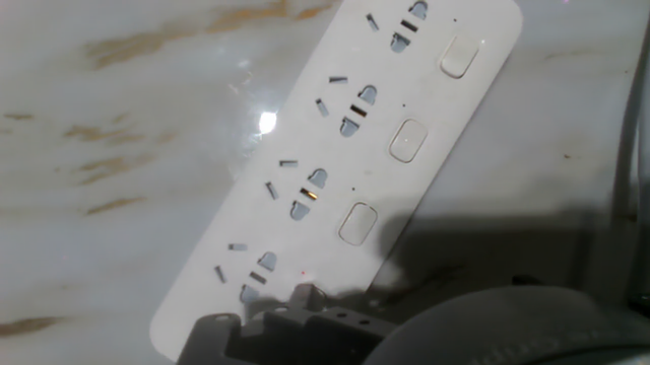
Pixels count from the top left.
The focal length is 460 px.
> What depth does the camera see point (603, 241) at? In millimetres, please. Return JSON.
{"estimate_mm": 225}
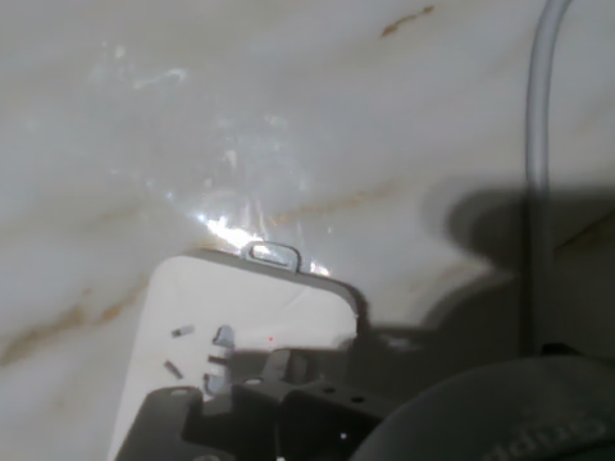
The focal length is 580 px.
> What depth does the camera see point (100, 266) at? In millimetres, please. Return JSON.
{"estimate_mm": 231}
